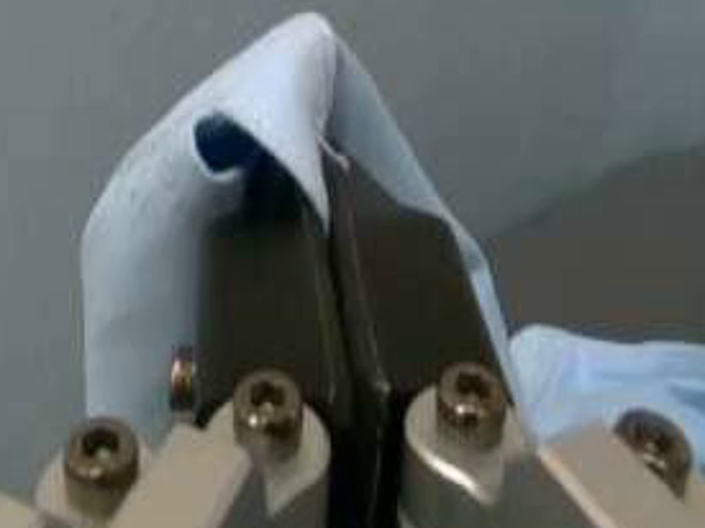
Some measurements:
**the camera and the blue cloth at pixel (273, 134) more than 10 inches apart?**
No.

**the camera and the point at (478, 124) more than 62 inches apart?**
No.

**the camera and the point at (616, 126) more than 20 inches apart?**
Yes.

